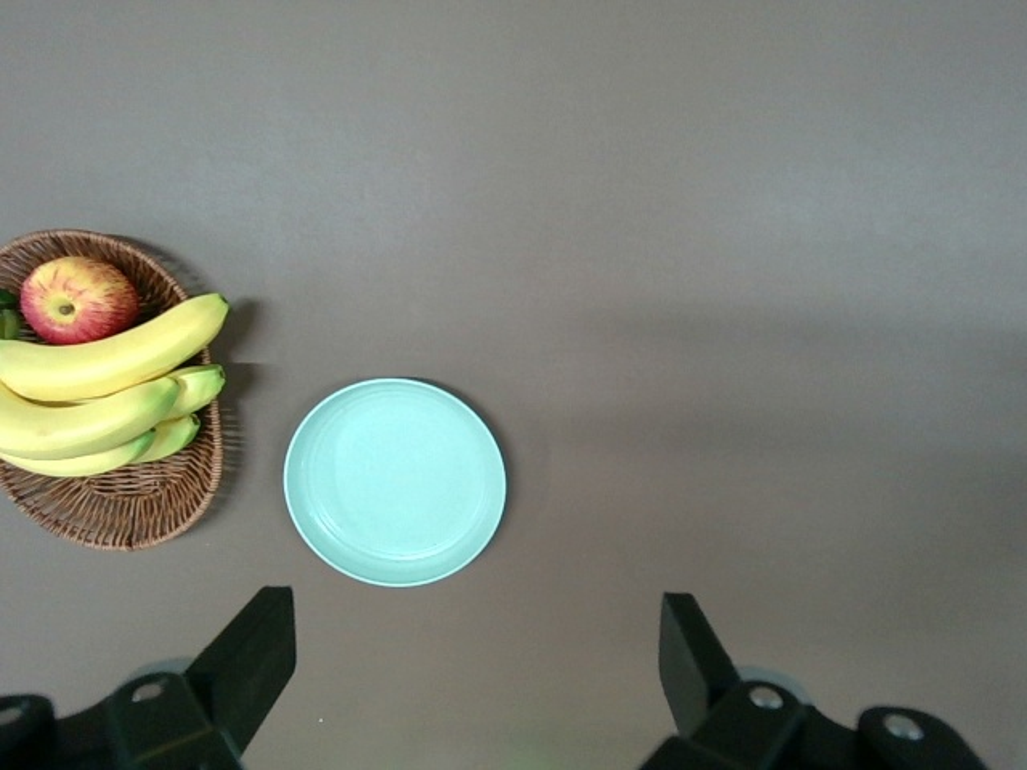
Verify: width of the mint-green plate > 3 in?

Yes.

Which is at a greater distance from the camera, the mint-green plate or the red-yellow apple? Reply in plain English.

Of the mint-green plate and the red-yellow apple, the one farther from the camera is the mint-green plate.

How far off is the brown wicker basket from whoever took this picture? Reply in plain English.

Seen from the camera, the brown wicker basket lies at a depth of 22.5 in.

